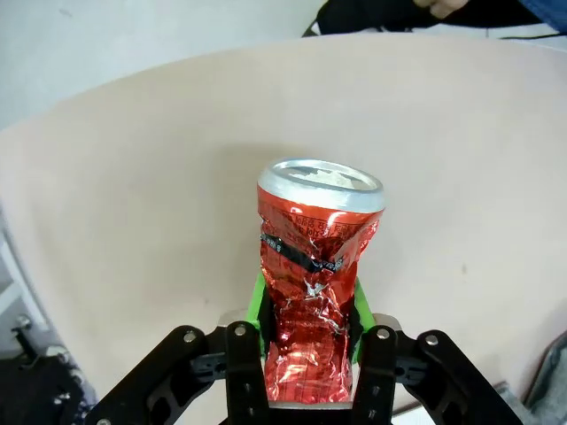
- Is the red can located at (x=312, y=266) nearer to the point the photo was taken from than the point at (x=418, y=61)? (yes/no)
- Yes.
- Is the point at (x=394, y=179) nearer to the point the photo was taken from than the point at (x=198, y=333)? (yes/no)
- No.
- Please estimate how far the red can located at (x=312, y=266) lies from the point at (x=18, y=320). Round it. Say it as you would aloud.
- Twenty-five centimetres.
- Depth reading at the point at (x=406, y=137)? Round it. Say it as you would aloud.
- Nineteen centimetres.
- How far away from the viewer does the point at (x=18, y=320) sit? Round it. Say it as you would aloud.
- Nineteen centimetres.
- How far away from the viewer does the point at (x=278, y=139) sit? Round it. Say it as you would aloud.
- Eighteen centimetres.
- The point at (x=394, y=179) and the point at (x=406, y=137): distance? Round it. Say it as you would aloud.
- Three centimetres.
